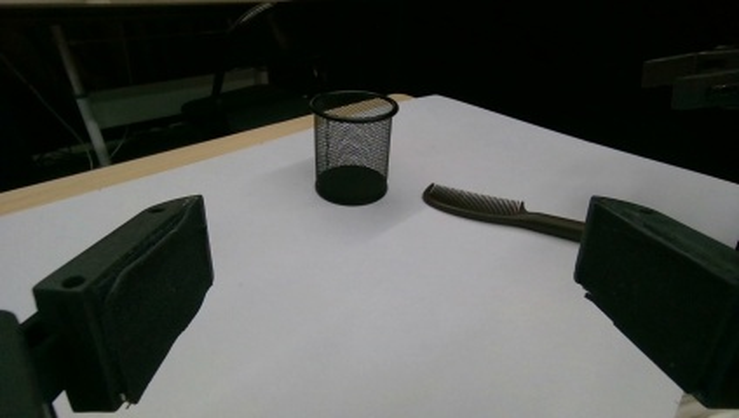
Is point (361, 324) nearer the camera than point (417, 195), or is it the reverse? point (361, 324)
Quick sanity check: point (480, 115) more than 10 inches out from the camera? Yep.
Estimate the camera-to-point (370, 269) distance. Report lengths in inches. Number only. 12.9
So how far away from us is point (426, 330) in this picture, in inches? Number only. 10.9
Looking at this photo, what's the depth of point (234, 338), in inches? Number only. 10.3
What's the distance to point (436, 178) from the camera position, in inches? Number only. 18.3
